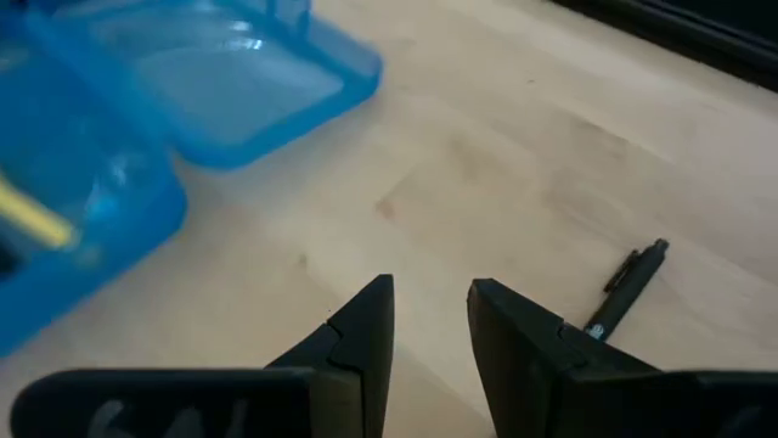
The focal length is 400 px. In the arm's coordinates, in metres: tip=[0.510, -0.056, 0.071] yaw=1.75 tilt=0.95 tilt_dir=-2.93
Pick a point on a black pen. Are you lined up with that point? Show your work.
Black pen: at (638, 268)
Going straight down, the gripper lands at: (422, 358)
Offset right in the image ≈ 0.104 m
Offset up in the image ≈ 0.040 m
Image right, in the arm's axes = (cos(yaw), sin(yaw)) = (cos(1.75), sin(1.75)) = (-0.178, 0.984)
Image up, in the arm's axes = (-sin(yaw), cos(yaw)) = (-0.984, -0.178)
Move = offset right × image right + offset up × image up = 0.104 × (-0.178, 0.984) + 0.040 × (-0.984, -0.178) = (-0.058, 0.095) m
Target = tip + move = (0.510, -0.056) + (-0.058, 0.095) = (0.452, 0.039) m
Distance to move = √((-0.058)² + 0.095²) = 0.111 m
Lined up (within 0.02 m)? 0.111 ≥ 0.02, so no
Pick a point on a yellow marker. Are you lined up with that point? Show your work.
Yellow marker: at (22, 211)
Going straight down, the gripper lands at: (422, 358)
Offset right in the image ≈ -0.196 m
Offset up in the image ≈ 0.065 m
Image right, in the arm's axes = (cos(yaw), sin(yaw)) = (cos(1.75), sin(1.75)) = (-0.178, 0.984)
Image up, in the arm's axes = (-sin(yaw), cos(yaw)) = (-0.984, -0.178)
Move = offset right × image right + offset up × image up = -0.196 × (-0.178, 0.984) + 0.065 × (-0.984, -0.178) = (-0.029, -0.204) m
Target = tip + move = (0.510, -0.056) + (-0.029, -0.204) = (0.481, -0.260) m
Distance to move = √((-0.029)² + (-0.204)²) = 0.206 m
Lined up (within 0.02 m)? 0.206 ≥ 0.02, so no
